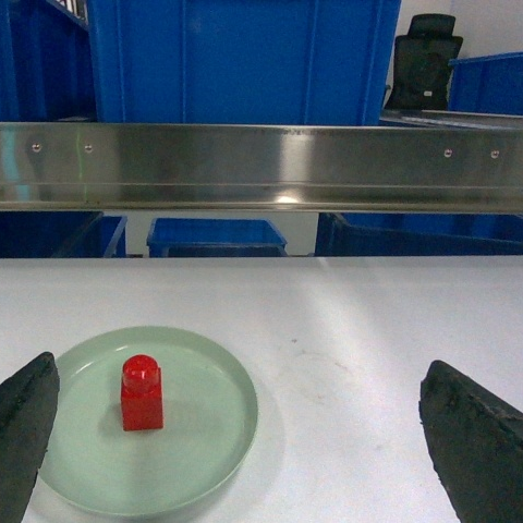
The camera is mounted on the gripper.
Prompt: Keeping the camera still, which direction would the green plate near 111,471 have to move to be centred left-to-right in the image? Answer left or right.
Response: right

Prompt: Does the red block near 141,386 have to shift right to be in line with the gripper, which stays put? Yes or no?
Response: Yes.

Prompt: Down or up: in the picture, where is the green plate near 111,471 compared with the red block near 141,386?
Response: down

